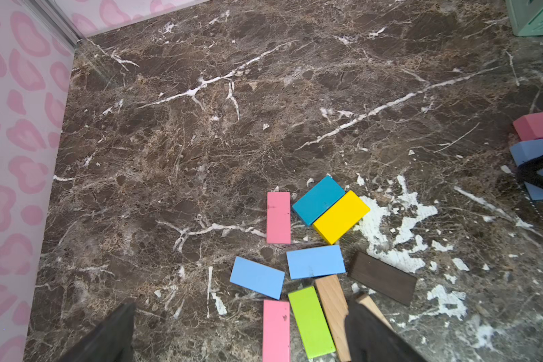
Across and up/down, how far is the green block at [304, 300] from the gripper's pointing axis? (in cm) 7.0 cm to the right and 12.8 cm down.
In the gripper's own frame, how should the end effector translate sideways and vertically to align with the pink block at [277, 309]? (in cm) 4.1 cm to the right and 13.8 cm down.
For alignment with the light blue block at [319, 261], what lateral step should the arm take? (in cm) 9.0 cm to the right.
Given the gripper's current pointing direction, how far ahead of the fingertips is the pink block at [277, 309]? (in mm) 104 mm.
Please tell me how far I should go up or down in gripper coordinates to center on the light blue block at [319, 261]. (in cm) 9.8 cm down.
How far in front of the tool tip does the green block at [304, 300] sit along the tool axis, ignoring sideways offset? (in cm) 10.6 cm.
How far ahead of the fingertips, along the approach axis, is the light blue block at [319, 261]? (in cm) 13.1 cm.
